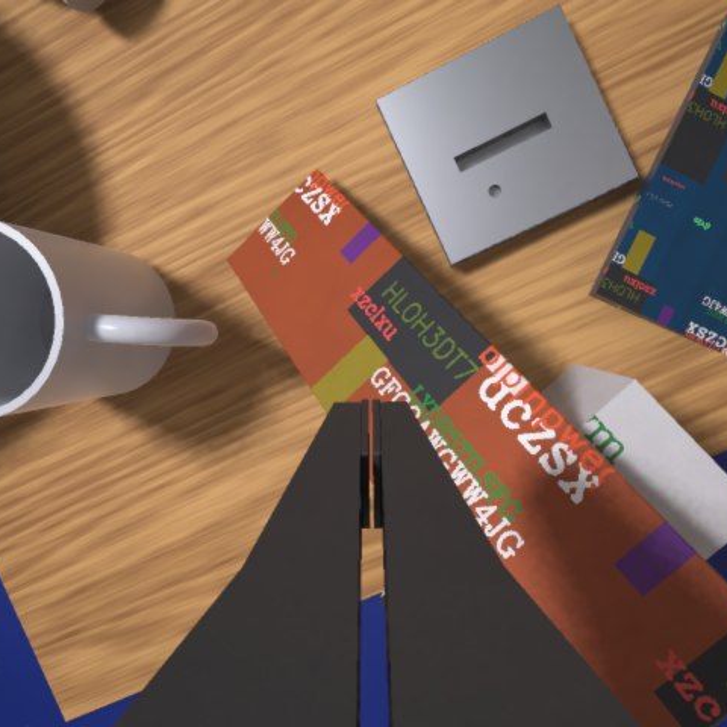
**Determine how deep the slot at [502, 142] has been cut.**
Approximately 1 cm.

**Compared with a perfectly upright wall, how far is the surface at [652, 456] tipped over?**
Approximately 90°.

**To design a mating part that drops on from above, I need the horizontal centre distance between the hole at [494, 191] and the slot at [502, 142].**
Approximately 2 cm.

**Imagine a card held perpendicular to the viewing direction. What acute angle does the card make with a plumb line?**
Approximately 82°.

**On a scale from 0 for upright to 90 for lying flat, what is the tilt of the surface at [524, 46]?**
Approximately 90°.

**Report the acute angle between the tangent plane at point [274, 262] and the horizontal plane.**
Approximately 37°.

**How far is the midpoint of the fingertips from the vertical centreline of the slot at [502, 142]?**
Approximately 10 cm.

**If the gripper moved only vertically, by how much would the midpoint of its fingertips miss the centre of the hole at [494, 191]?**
Approximately 8 cm.

